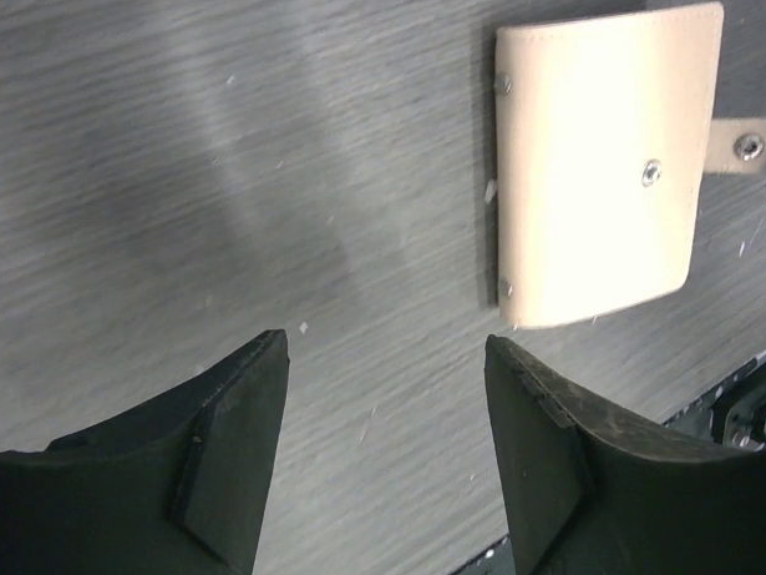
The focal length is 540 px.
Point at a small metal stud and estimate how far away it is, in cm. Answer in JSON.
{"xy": [652, 171], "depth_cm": 19.1}
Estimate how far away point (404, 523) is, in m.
0.24
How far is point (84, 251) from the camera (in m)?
0.14
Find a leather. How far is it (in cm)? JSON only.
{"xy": [604, 109], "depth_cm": 17.8}
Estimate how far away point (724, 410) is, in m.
0.34
